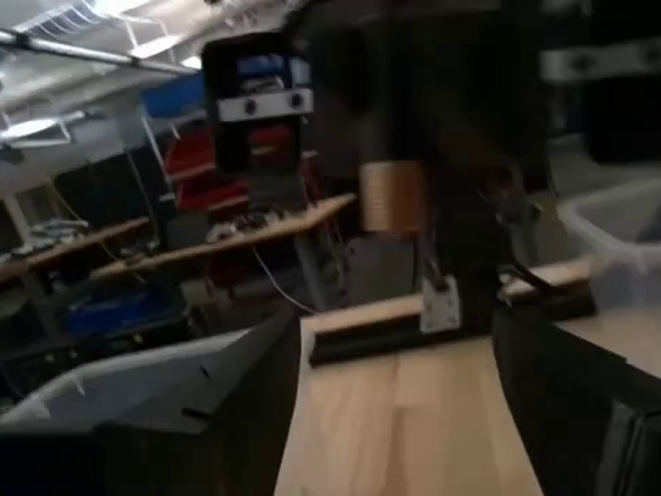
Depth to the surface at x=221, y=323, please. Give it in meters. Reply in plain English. By my estimate, the surface at x=221, y=323 is 3.17 m from the camera.
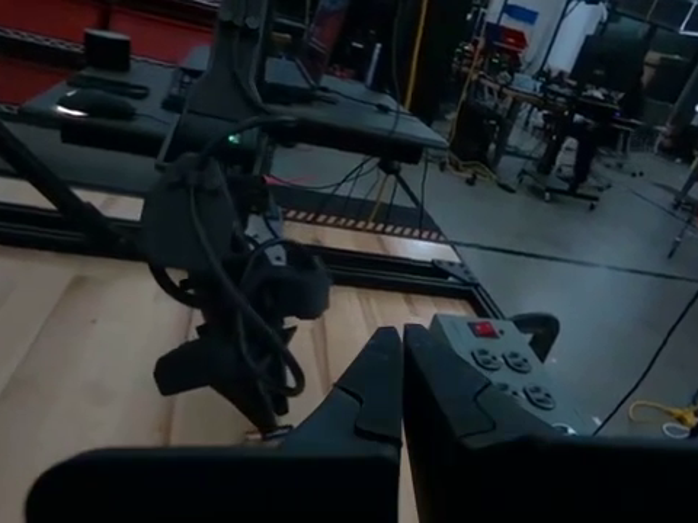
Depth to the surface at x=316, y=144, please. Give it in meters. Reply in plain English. By my estimate, the surface at x=316, y=144 is 0.91 m from the camera.
